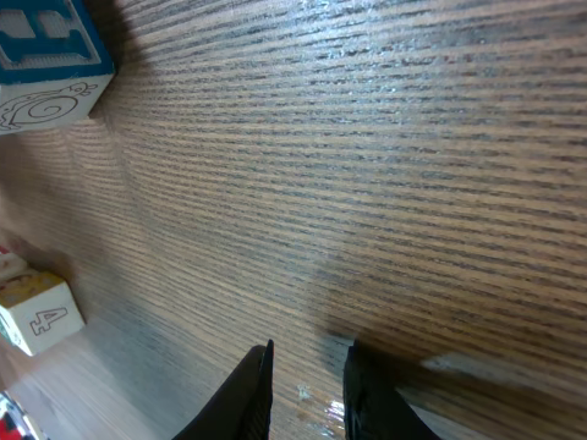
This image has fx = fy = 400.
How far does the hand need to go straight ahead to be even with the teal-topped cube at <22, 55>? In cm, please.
Roughly 2.8 centimetres.
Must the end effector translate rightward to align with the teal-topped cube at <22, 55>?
Nope.
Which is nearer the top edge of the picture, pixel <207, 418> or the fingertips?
The fingertips.
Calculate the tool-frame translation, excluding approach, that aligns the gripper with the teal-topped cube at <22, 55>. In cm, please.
6.8 centimetres to the left, 6.8 centimetres up.
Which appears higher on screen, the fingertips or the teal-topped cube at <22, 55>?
The teal-topped cube at <22, 55>.
